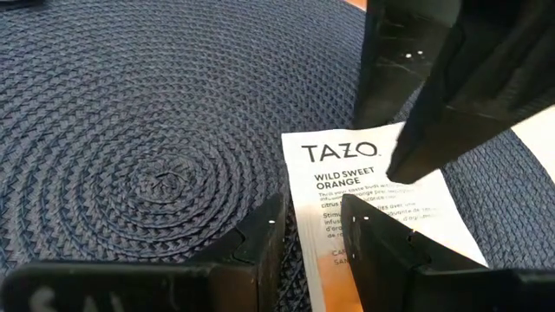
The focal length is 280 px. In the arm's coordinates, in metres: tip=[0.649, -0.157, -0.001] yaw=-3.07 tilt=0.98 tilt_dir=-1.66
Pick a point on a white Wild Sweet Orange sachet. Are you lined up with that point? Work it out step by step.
White Wild Sweet Orange sachet: at (347, 173)
Where the gripper would land if lowered vertically: (305, 208)
Error right in the picture ≈ 0.019 m
Error up in the picture ≈ 0.017 m
Picture right, in the arm's axes = (cos(yaw), sin(yaw)) = (cos(-3.07), sin(-3.07)) = (-0.997, -0.072)
Picture up, in the arm's axes = (-sin(yaw), cos(yaw)) = (0.072, -0.997)
Move = error right · picture right + error up · picture up = 0.019 · (-0.997, -0.072) + 0.017 · (0.072, -0.997) = (-0.018, -0.018) m
New position = tip + move = (0.649, -0.157) + (-0.018, -0.018) = (0.631, -0.175) m
Distance to move = √((-0.018)² + (-0.018)²) = 0.025 m
Lined up (within 0.02 m)? 0.025 ≥ 0.02, so no
